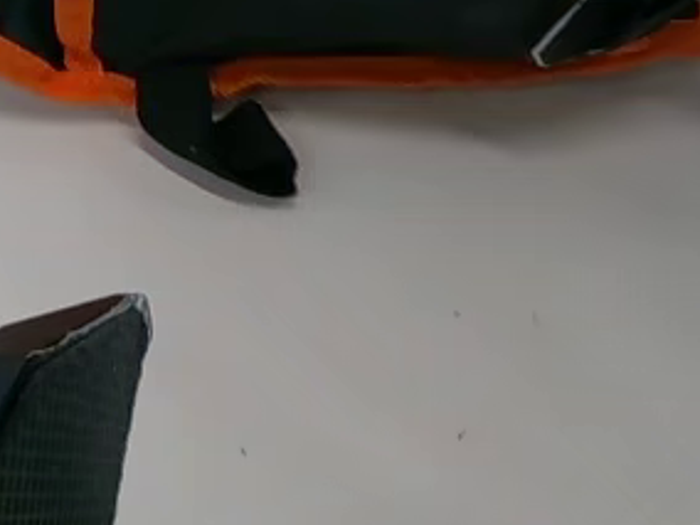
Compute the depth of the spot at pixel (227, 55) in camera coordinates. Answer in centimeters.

25 cm

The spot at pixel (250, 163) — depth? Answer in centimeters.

24 cm

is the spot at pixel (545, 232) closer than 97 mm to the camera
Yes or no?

no

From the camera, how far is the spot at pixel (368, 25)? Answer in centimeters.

23 cm

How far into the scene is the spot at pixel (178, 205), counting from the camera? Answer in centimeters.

24 cm

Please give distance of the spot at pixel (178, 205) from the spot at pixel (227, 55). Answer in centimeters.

4 cm

